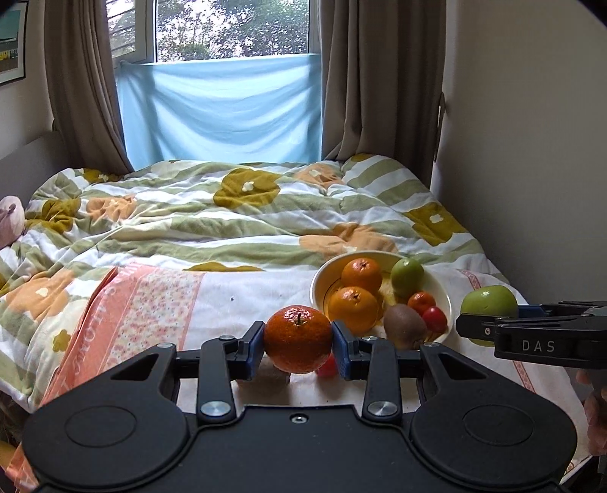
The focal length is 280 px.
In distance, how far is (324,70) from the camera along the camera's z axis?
3.619 feet

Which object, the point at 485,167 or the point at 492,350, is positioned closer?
the point at 492,350

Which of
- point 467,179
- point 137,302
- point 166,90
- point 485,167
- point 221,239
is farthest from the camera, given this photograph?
point 166,90

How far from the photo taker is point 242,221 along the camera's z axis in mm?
889

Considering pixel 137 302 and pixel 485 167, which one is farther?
pixel 485 167

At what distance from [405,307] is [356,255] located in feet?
0.427

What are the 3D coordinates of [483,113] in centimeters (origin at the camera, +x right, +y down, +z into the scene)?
(78.1, -63.5, 88.4)

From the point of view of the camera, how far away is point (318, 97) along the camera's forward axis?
1345 mm

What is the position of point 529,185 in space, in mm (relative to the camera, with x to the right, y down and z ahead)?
(805, -275, 716)

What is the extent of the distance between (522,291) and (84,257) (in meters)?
1.552

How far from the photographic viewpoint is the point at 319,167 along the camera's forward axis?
1242 millimetres

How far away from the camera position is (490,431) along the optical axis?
0.045 m

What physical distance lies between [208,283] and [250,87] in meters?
1.307

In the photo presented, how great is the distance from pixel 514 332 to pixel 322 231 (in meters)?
0.769

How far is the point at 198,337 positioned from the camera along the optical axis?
34.6 centimetres

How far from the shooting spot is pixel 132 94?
1201 mm

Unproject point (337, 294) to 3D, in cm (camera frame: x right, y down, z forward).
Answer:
(4.7, 3.8, 34.5)

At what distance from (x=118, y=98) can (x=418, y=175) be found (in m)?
1.771

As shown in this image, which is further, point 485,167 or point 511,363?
point 485,167

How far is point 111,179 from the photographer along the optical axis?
1.252 m

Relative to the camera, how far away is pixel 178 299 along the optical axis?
399mm

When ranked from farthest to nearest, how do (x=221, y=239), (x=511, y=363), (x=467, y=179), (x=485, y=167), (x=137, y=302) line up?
(x=467, y=179) → (x=485, y=167) → (x=221, y=239) → (x=137, y=302) → (x=511, y=363)
